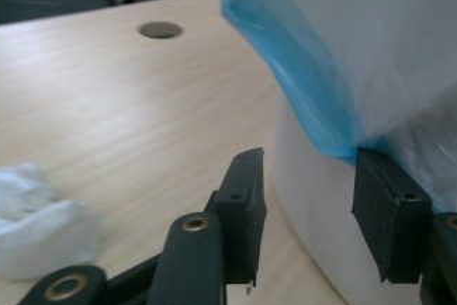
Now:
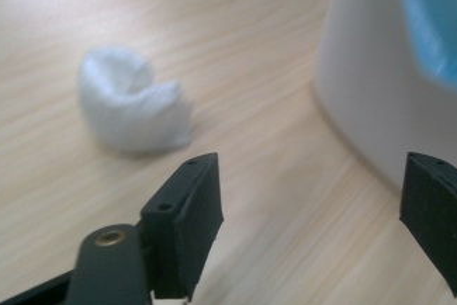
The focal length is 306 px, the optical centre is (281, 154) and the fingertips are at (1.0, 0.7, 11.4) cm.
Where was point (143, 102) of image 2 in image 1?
[31, 227]
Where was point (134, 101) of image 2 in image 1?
[19, 228]
